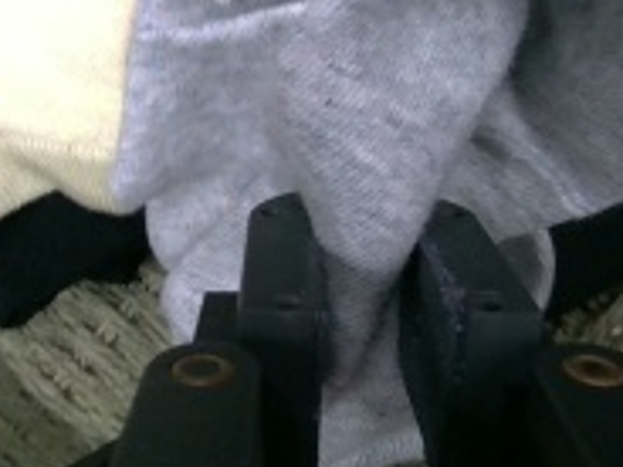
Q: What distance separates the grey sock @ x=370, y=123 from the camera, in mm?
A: around 89mm
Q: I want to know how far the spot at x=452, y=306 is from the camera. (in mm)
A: around 80mm
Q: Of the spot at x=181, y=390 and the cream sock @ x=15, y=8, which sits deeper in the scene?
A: the cream sock @ x=15, y=8
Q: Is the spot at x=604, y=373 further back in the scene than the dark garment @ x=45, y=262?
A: no
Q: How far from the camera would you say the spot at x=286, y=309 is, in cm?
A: around 7.9cm
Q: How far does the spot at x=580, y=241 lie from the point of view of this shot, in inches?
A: around 6.1in
